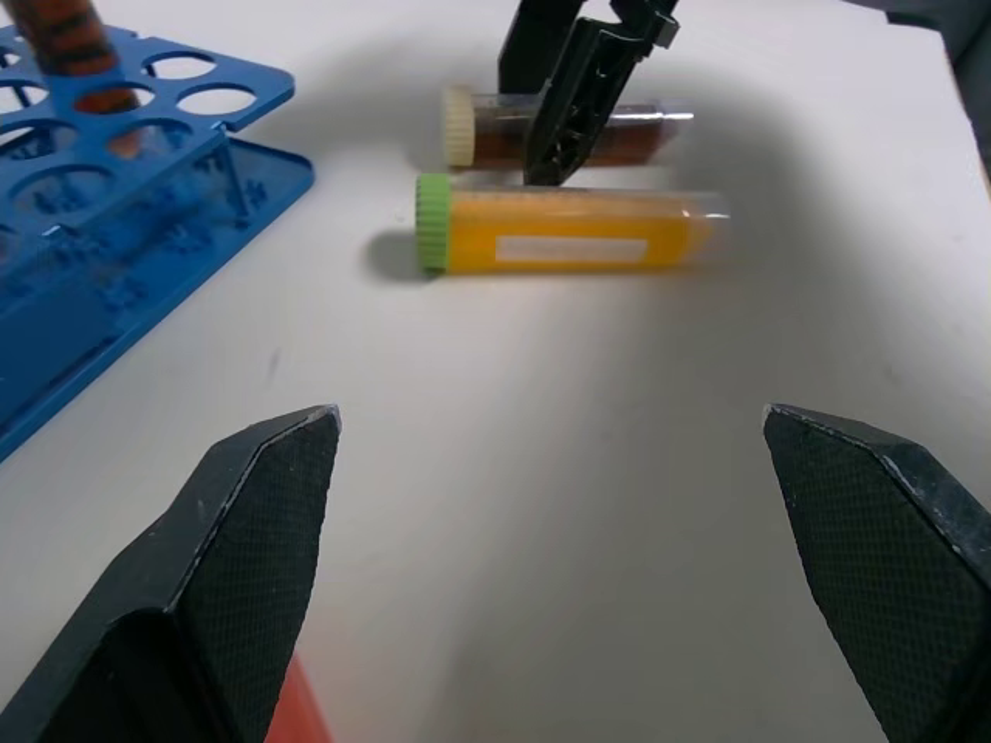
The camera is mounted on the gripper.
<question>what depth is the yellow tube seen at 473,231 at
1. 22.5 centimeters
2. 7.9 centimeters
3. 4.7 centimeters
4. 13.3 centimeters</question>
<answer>1.</answer>
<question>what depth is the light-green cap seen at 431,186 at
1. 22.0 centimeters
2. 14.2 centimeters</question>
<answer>1.</answer>
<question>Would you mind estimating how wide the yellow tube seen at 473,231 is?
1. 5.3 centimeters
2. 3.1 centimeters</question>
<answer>2.</answer>
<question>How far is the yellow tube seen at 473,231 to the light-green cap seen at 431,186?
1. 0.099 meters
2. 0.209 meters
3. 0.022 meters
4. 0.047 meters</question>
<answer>3.</answer>
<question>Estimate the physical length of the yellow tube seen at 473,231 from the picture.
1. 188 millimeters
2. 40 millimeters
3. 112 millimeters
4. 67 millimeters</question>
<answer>3.</answer>
